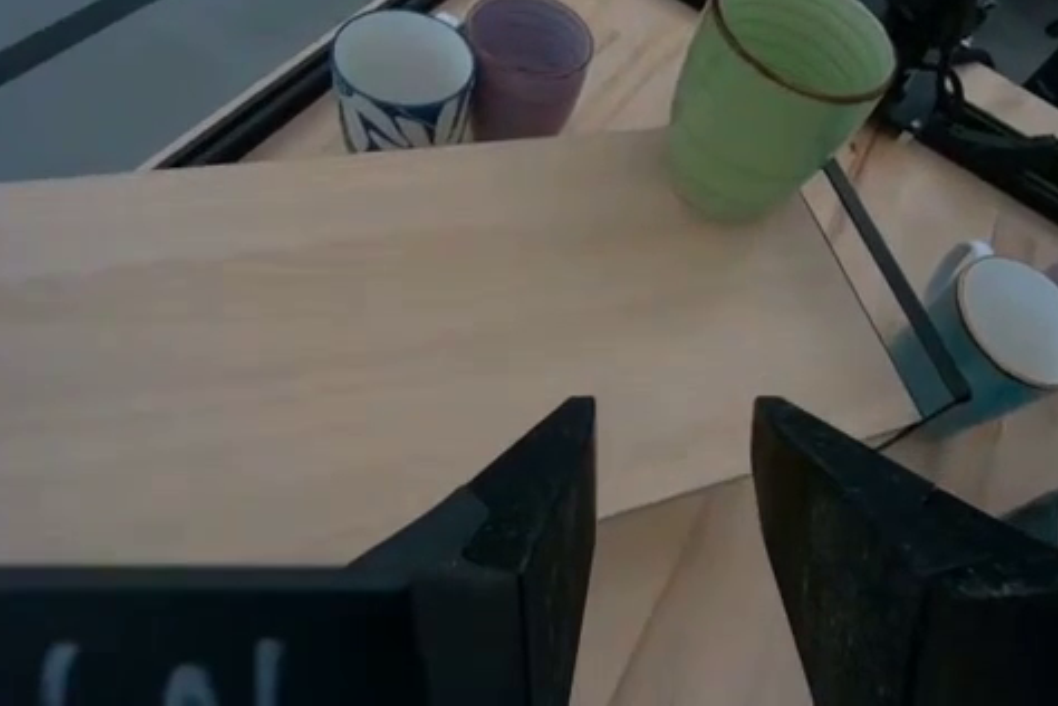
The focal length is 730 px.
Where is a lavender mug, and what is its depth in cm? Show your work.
Location: (530, 36)
Endpoints: (479, 67), (590, 59)
Size in the image = sqrt((590 - 479)^2 + (67 - 59)^2) = 111 px
Real size ≈ 7.6 cm
Depth = focal length * real size / size in the image = 730 * 7.6 / 111 = 50.0 cm
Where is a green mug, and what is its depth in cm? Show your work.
Location: (773, 115)
Endpoints: (691, 47), (841, 143)
Size in the image = sqrt((841 - 691)^2 + (143 - 47)^2) = 178 px
Real size ≈ 7.8 cm
Depth = focal length * real size / size in the image = 730 * 7.8 / 178 = 32.0 cm
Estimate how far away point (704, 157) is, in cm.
34.3
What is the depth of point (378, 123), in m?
0.430
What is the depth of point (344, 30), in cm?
43.6
